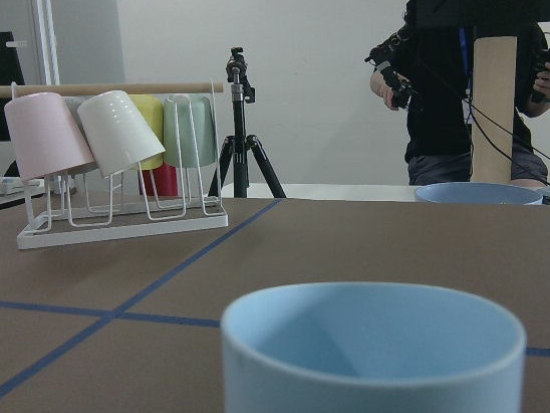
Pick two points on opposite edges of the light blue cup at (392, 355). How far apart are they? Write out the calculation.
True span ≈ 8.7 cm
Edges: (223, 355), (523, 355)
Apparent span = 523 - 223 = 300 px
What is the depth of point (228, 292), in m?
0.377
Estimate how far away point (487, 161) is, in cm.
120.5
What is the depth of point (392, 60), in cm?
152.2
